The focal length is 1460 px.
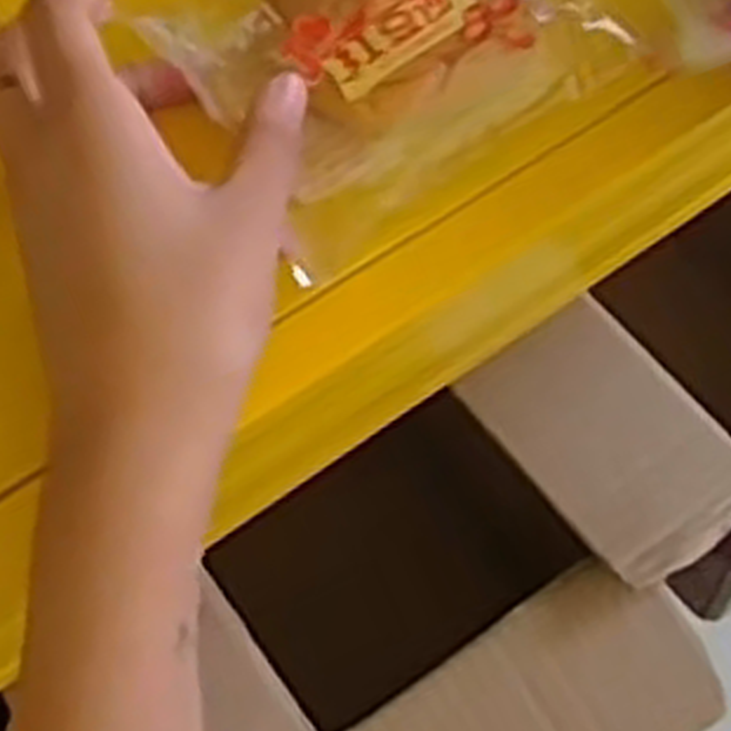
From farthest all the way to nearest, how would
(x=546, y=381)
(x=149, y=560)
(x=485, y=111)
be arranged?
(x=546, y=381) → (x=485, y=111) → (x=149, y=560)

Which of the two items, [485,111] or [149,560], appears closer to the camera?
[149,560]

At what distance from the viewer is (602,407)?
593 millimetres

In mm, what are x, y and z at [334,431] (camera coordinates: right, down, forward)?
(-9, 19, 431)

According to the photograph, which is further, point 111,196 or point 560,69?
point 560,69

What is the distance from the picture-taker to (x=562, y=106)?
0.412 metres

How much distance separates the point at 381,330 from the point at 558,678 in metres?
0.202

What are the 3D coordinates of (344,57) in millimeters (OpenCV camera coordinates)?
(-6, -85, 398)

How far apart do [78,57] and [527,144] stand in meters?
0.131

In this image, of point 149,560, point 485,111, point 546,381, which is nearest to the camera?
point 149,560

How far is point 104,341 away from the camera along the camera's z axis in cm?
33.1

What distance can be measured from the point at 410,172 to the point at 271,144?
0.043 meters

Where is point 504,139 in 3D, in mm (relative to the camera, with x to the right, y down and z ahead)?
(39, -63, 405)

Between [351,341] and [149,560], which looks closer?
[149,560]

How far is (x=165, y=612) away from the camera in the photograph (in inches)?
12.74

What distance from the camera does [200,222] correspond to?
341mm

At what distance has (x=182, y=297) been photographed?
33.2cm

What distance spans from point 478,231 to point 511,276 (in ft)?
0.088

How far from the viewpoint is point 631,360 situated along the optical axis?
23.69 inches

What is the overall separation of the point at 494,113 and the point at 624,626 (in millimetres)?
247

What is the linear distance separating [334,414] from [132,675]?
128mm

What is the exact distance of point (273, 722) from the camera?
55.5 cm

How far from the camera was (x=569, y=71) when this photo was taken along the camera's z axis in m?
0.411
